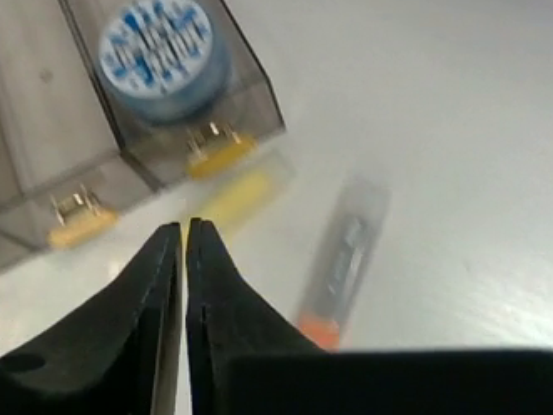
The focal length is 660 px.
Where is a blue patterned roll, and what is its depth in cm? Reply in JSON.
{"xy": [161, 56], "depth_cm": 32.3}
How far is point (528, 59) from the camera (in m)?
0.351
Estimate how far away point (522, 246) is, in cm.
31.7
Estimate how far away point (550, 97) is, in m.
0.340
